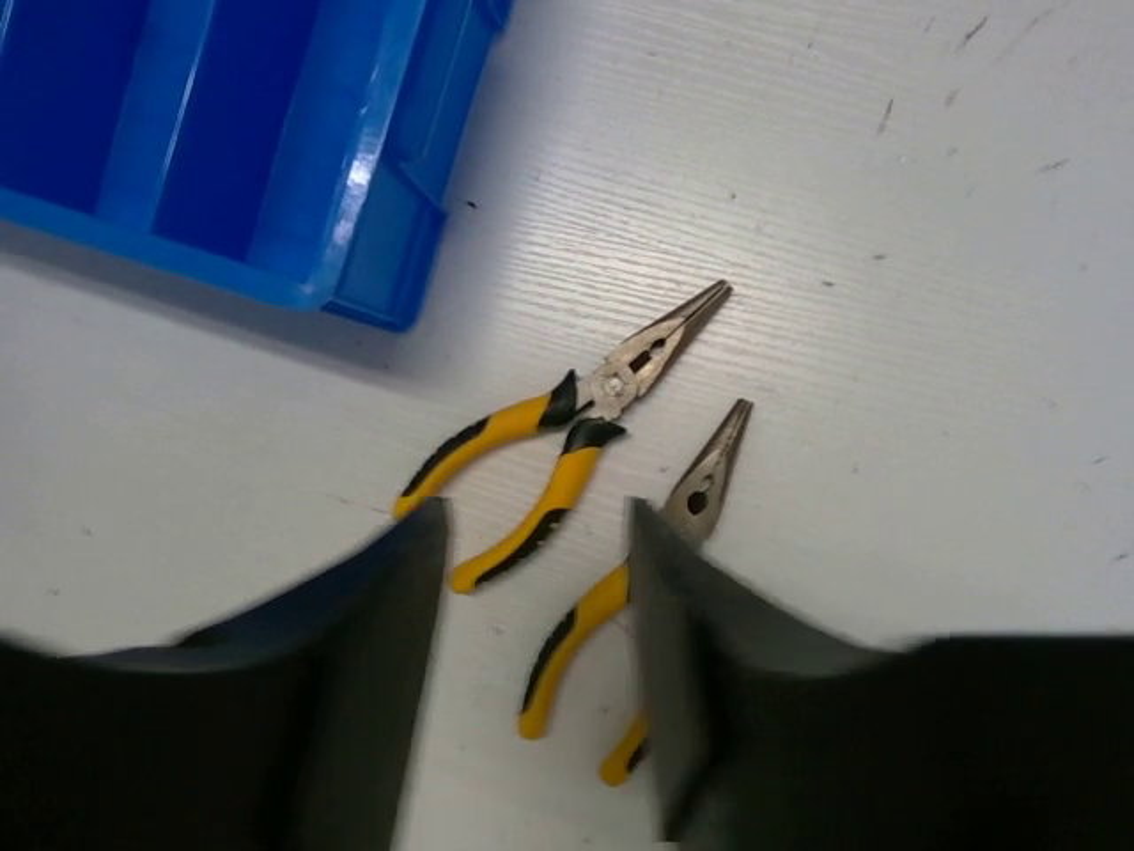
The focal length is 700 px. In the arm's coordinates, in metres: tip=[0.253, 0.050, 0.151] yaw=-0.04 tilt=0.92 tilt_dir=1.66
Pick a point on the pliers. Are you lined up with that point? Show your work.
Pliers: at (647, 353)
Going straight down, the gripper lands at: (608, 484)
Gap right in the image: about 0.016 m
Gap up in the image: about 0.053 m
Image right, in the arm's axes = (cos(yaw), sin(yaw)) = (cos(-0.04), sin(-0.04)) = (0.999, -0.040)
Image up, in the arm's axes = (-sin(yaw), cos(yaw)) = (0.040, 0.999)
Move = gap right * image right + gap up * image up = 0.016 * (0.999, -0.040) + 0.053 * (0.040, 0.999) = (0.018, 0.052) m
Goal = tip + move = (0.253, 0.050) + (0.018, 0.052) = (0.271, 0.102) m
Distance to move = sqrt(0.018^2 + 0.052^2) = 0.055 m
Lined up (within 0.02 m)? 0.055 >= 0.02, so no
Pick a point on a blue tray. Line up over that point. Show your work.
Blue tray: at (257, 149)
Going straight down, the gripper lands at: (608, 484)
Gap right in the image: about -0.152 m
Gap up in the image: about 0.143 m
Image right, in the arm's axes = (cos(yaw), sin(yaw)) = (cos(-0.04), sin(-0.04)) = (0.999, -0.040)
Image up, in the arm's axes = (-sin(yaw), cos(yaw)) = (0.040, 0.999)
Move = gap right * image right + gap up * image up = -0.152 * (0.999, -0.040) + 0.143 * (0.040, 0.999) = (-0.146, 0.149) m
Goal = tip + move = (0.253, 0.050) + (-0.146, 0.149) = (0.107, 0.199) m
Distance to move = sqrt((-0.146)^2 + 0.149^2) = 0.209 m
Lined up to begin with (within 0.02 m)? 0.209 >= 0.02, so no
